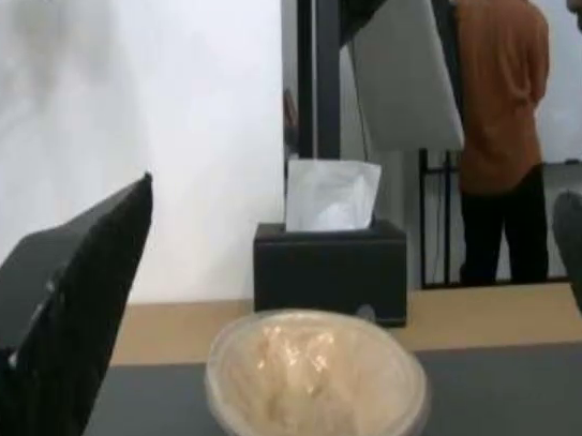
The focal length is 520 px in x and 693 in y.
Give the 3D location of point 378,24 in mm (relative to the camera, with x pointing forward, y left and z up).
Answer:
(1909, -329, 538)

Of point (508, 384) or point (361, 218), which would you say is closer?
point (508, 384)

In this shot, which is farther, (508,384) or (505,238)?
(505,238)

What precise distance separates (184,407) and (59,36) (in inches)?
20.61

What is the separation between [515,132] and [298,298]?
198.8cm

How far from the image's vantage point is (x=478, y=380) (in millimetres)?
517

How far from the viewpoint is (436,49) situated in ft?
5.813

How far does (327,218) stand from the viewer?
0.719m

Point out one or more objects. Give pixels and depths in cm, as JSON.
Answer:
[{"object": "beige bowl", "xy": [317, 418], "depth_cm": 41.3}]

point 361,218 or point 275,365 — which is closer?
point 275,365

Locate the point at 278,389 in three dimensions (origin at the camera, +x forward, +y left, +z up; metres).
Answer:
(0.431, 0.009, -0.105)

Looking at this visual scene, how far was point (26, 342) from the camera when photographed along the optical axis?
8.1 cm

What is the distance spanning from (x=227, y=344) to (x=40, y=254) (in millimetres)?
319

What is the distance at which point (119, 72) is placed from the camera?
0.809 meters

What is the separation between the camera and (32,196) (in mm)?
815

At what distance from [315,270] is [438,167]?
2.475 metres

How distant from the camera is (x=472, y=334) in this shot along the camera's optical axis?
64.8 cm

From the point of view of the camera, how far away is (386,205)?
3086 mm
